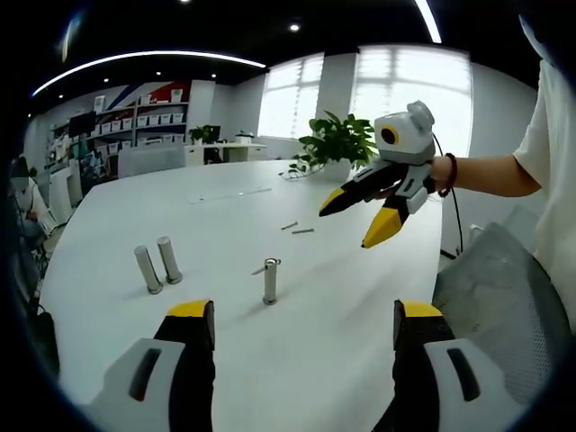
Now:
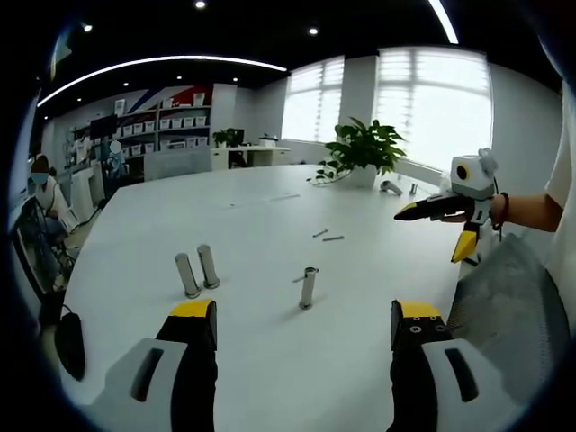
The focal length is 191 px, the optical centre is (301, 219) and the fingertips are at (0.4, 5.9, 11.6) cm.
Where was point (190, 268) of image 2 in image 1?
[150, 262]
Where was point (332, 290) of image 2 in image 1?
[299, 284]
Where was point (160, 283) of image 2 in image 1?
[126, 280]
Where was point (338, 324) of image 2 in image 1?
[306, 320]
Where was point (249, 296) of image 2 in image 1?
[211, 291]
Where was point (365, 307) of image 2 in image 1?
[335, 301]
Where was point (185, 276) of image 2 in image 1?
[146, 271]
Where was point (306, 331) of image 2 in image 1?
[273, 328]
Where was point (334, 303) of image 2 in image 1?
[301, 298]
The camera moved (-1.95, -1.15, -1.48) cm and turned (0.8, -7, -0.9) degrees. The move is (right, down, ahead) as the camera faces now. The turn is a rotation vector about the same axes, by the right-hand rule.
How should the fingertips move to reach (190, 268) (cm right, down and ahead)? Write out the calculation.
Match in image 1: (150, 262)
Lens distortion: too large to triangulate
Depth by eye ≈ 21.4 cm
Right of the camera ≈ -14.6 cm
Down from the camera ≈ 6.4 cm
Offset = (right, down, depth) − fingertips = (-14.6, 6.4, 21.4) − (0.4, 5.9, 11.6) = (-15.0, 0.5, 9.8) cm
Between the fingers? no
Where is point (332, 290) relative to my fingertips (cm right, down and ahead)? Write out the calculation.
Match in image 1: (299, 284)
Lens distortion: too large to triangulate
Depth by eye ≈ 27.4 cm
Right of the camera ≈ 4.7 cm
Down from the camera ≈ 10.8 cm
Offset = (right, down, depth) − fingertips = (4.7, 10.8, 27.4) − (0.4, 5.9, 11.6) = (4.3, 4.9, 15.8) cm
Between the fingers? no
